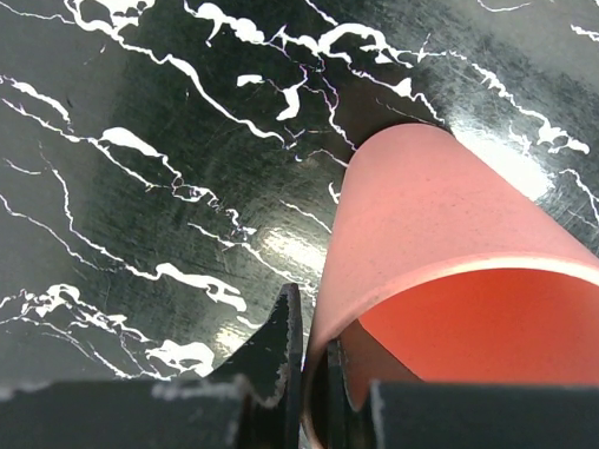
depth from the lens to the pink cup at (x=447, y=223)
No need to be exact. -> About 10 cm.
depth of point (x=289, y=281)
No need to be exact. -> About 25 cm.
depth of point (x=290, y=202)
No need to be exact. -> About 23 cm.
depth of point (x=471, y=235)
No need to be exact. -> About 9 cm.
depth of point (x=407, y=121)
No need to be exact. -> About 21 cm.
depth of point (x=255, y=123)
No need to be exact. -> About 21 cm.
